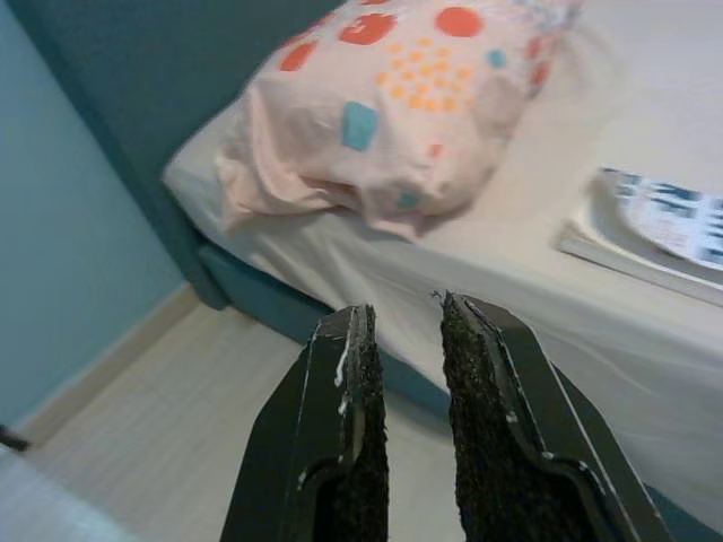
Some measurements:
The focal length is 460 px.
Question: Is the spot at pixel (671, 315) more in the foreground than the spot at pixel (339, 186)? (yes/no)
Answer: Yes

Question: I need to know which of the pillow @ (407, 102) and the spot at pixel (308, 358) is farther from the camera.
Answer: pillow @ (407, 102)

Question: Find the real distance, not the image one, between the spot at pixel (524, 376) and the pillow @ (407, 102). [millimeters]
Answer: 482

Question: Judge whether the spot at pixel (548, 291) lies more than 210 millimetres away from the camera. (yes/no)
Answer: Yes

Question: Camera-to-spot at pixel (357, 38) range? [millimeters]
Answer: 570

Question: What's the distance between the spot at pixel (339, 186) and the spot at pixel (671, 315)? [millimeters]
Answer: 374

